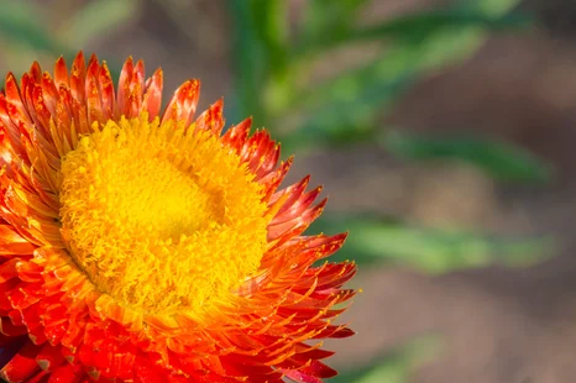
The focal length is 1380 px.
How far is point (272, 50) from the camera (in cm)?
28.5
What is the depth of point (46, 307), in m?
0.137
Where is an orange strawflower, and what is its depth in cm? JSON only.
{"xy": [136, 257], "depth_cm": 14.9}
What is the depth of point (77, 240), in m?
0.148
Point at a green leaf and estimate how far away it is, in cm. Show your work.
Location: (428, 244)
Edges: (312, 231), (549, 256)
Size in pixels = √((549 - 312)² + (256 - 231)²) = 238 px
Physical size ≈ 5.2 cm
Distance from the camera = focal length · physical size / size in pixels = 1380 · 5.2 / 238 = 30.2 cm
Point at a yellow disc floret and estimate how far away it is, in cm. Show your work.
Location: (161, 215)
Edges: (62, 161), (257, 267)
Size in pixels = √((257 - 62)² + (267 - 161)²) = 222 px
Physical size ≈ 2.5 cm
Distance from the camera = focal length · physical size / size in pixels = 1380 · 2.5 / 222 = 15.5 cm
